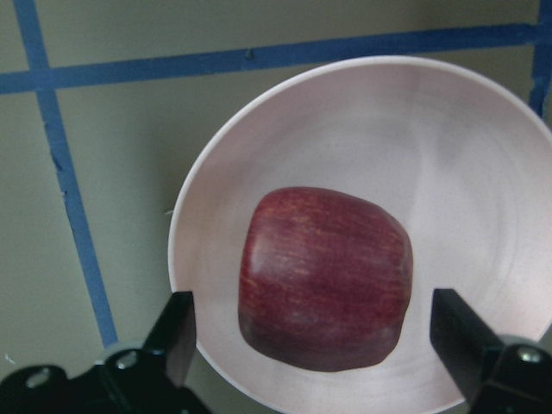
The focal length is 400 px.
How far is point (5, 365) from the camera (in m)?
0.252
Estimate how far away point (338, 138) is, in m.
0.195
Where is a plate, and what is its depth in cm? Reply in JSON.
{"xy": [420, 137], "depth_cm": 19.4}
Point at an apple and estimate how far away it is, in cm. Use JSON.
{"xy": [326, 269], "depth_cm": 14.4}
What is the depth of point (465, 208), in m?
0.209
